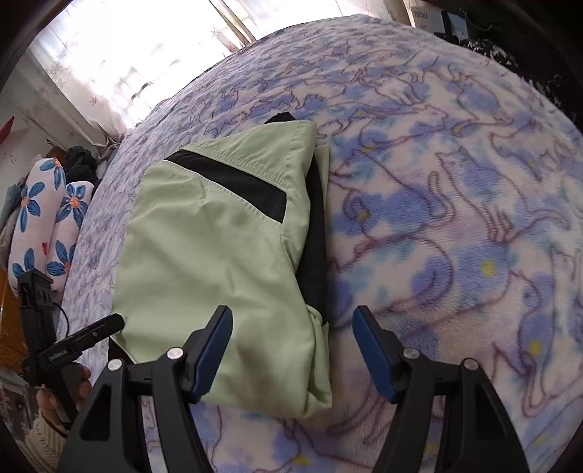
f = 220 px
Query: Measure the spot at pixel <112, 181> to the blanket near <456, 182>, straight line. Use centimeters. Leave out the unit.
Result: 97.1
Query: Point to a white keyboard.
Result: can't see any white keyboard
